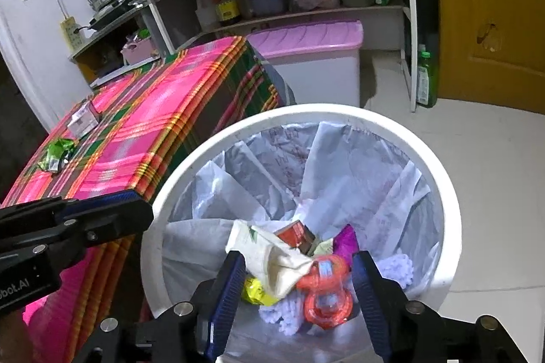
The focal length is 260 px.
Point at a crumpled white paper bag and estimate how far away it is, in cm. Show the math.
Pixel: (275, 255)
Edges: (228, 239), (297, 282)
Apparent size = √((297 - 228)² + (282 - 239)²) = 81 px
True size ≈ 7.1 cm
Depth = focal length × true size / apparent size = 260 × 7.1 / 81 = 22.8 cm
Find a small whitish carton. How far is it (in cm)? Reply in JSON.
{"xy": [83, 116], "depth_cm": 31.3}
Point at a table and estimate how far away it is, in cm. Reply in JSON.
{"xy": [162, 110], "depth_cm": 27.8}
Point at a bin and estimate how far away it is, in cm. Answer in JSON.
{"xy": [434, 179], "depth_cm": 17.1}
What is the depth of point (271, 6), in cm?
98.6
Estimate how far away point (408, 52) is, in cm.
105.8
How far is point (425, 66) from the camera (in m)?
0.83
